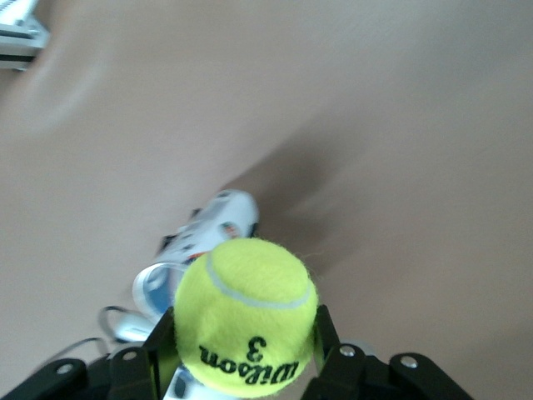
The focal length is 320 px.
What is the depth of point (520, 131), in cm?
38.7
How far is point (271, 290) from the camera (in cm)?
13.0
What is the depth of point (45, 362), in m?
0.687
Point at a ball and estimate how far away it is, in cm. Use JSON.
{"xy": [247, 312], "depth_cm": 12.4}
